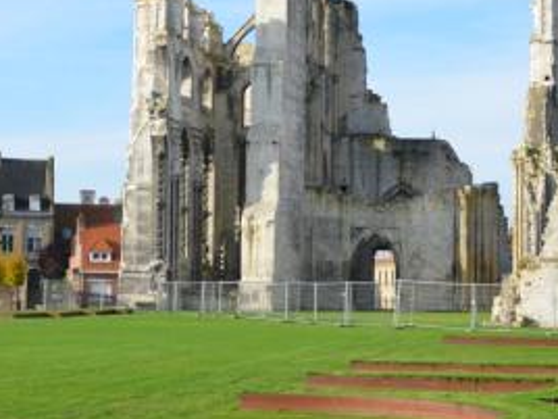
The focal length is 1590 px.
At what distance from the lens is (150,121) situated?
6347 centimetres

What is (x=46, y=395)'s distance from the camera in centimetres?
2054

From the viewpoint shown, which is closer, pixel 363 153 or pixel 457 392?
pixel 457 392

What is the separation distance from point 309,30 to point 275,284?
15022 mm

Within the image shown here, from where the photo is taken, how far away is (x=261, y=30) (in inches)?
2517

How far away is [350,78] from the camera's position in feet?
248

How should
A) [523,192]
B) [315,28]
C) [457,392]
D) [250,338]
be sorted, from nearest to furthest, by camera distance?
[457,392] < [250,338] < [523,192] < [315,28]

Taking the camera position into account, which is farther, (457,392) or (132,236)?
(132,236)

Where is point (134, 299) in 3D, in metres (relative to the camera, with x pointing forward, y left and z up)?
(62.21, 5.63, -3.48)

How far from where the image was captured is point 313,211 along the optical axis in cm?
6744

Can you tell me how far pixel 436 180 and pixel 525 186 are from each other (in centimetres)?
1139

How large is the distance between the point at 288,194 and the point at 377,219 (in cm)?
633

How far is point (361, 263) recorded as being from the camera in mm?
71967

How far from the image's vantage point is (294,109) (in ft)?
213

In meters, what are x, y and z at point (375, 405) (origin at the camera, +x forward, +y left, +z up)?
(18.84, -1.14, -2.31)

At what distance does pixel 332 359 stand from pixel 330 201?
3960 centimetres

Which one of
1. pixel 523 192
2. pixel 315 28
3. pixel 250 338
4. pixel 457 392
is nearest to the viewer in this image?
pixel 457 392

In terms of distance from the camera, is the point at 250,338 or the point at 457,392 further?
the point at 250,338

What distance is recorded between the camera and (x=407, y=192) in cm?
7275

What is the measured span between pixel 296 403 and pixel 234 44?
56.3 m

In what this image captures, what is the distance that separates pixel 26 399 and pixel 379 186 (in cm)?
5405

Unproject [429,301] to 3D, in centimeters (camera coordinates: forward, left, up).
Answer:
(5724, -542, -329)

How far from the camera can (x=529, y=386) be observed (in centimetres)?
2158
